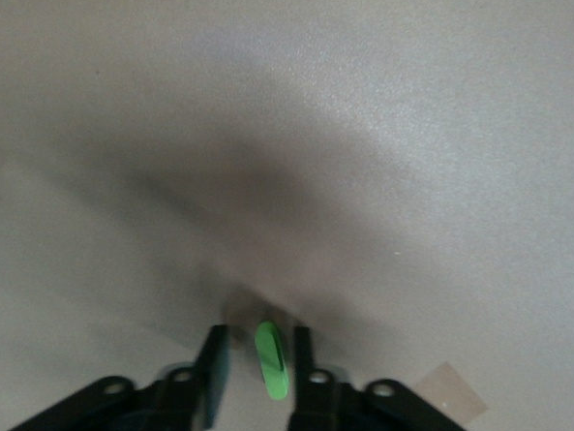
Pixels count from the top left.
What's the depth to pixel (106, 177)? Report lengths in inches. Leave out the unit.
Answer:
6.0
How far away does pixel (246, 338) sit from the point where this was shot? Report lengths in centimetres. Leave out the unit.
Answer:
16.1
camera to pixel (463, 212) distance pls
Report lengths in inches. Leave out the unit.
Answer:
5.7
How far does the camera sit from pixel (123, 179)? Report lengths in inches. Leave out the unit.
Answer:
5.9
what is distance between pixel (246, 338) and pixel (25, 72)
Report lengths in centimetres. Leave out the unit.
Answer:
13.9
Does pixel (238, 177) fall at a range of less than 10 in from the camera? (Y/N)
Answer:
Y
